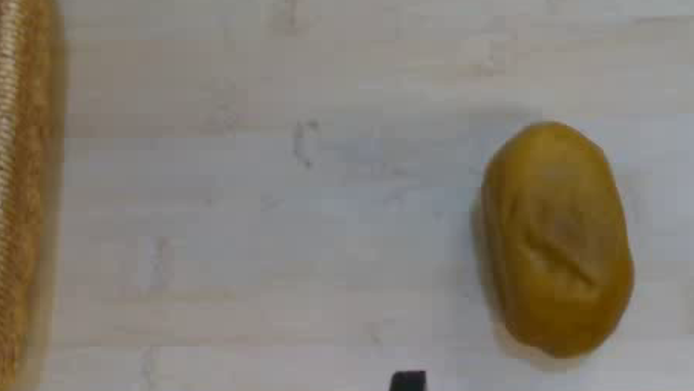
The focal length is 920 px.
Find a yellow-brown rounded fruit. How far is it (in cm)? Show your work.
Position in the image: (550, 198)
Opposite edges: (535, 124), (578, 353)
Size in pixels = sqrt((578 - 535)^2 + (353 - 124)^2) = 233 px
True size ≈ 9.1 cm
Depth = focal length * true size / size in pixels = 920 * 9.1 / 233 = 35.9 cm
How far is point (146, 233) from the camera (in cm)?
42.1
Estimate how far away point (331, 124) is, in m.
0.431
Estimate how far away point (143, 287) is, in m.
0.414
